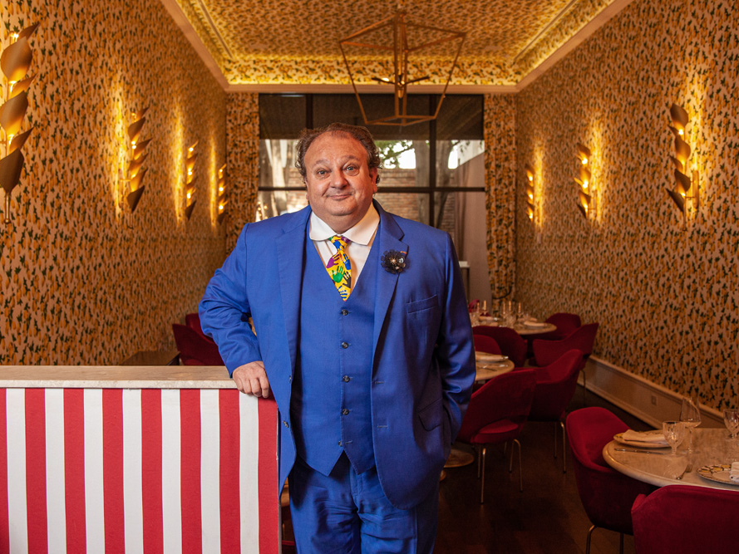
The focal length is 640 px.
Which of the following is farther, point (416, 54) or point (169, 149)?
point (416, 54)

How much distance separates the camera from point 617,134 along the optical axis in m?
6.16

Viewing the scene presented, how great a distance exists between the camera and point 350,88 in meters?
9.31

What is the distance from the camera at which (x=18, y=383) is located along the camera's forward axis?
1692 millimetres

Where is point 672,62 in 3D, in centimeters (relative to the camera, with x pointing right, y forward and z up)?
(240, 514, 169)

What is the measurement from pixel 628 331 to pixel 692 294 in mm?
1182

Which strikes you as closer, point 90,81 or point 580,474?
point 580,474

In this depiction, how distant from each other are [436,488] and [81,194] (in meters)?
3.08

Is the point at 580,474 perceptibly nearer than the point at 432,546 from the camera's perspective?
No

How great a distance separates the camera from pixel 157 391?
67.6 inches

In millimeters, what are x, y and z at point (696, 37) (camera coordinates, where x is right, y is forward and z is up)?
(2404, 4794, 1763)

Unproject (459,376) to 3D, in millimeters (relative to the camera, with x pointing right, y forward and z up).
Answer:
(250, 1801, -278)

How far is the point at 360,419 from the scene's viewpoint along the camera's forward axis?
163 centimetres

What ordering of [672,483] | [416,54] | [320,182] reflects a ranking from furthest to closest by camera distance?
[416,54] → [672,483] → [320,182]

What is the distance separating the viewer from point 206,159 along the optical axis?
26.1 ft

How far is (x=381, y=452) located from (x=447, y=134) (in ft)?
28.0

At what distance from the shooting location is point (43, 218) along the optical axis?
3391 millimetres

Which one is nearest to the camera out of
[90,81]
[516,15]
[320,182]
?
[320,182]

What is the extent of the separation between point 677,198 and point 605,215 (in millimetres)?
1509

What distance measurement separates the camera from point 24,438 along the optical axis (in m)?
1.71

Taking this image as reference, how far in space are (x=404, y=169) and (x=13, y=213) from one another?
7.11 metres

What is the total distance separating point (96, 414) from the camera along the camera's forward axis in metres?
1.72

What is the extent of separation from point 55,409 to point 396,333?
0.94 meters
